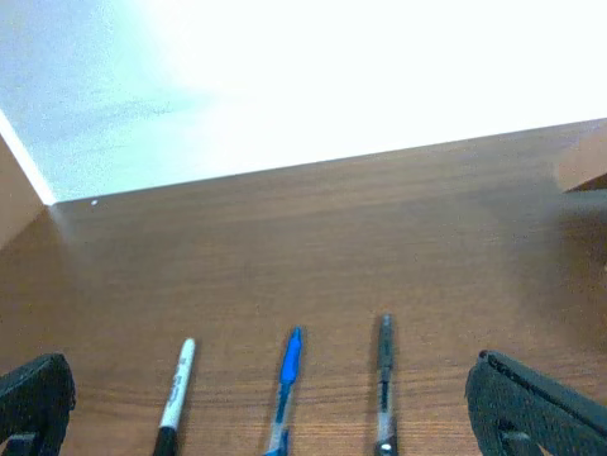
> Advance the TCP 87 millimeters along its approach direction: would it remain short of the blue pen?
Yes.
> How far should you strafe to line up with the blue pen in mm? Number only. Use signs: + is right.
+2
